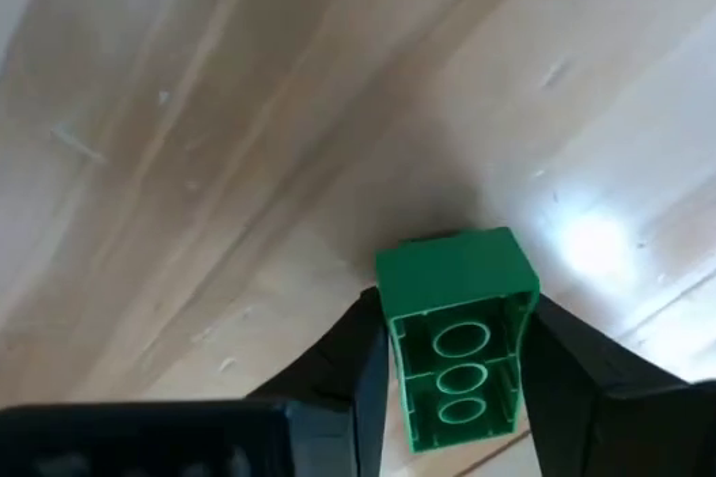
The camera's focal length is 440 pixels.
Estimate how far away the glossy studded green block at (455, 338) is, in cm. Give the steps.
Actual span ≈ 2.8 cm
Opposite edges: (394, 351), (524, 325)
Span in the image = sqrt((524 - 394)^2 + (351 - 325)^2) = 133 px
Distance = focal length * actual span / span in the image = 440 * 2.8 / 133 = 9.3 cm
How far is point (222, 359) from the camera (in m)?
0.123
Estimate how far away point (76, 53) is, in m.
0.068
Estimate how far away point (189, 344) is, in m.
0.116
